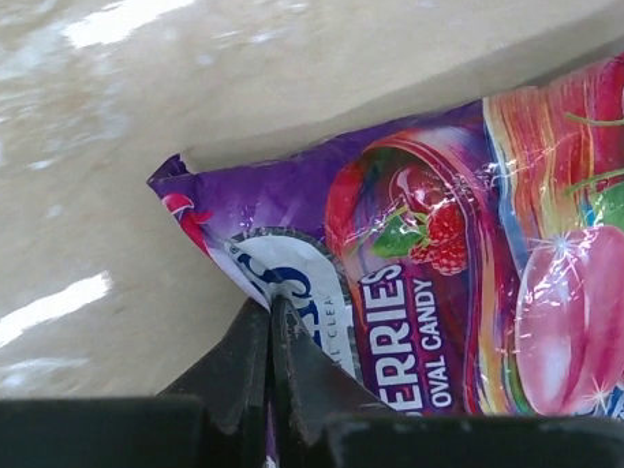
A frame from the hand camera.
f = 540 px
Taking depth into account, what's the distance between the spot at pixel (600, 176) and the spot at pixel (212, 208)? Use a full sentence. The spot at pixel (212, 208) lies at a distance from the spot at pixel (600, 176) of about 9.4 centimeters.
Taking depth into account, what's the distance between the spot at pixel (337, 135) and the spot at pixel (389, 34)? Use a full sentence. The spot at pixel (389, 34) lies at a distance from the spot at pixel (337, 135) of about 3.0 centimeters.
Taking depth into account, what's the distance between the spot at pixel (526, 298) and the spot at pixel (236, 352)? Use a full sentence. The spot at pixel (236, 352) lies at a distance from the spot at pixel (526, 298) of about 7.5 centimeters.
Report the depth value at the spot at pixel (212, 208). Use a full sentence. Seen from the camera, the spot at pixel (212, 208) lies at a depth of 12.7 centimeters.
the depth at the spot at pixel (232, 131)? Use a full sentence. The image puts the spot at pixel (232, 131) at a depth of 14.5 centimeters.
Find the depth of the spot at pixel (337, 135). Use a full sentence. From the viewpoint of this photo, the spot at pixel (337, 135) is 15.2 centimeters away.
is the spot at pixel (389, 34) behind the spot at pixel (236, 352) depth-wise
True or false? true
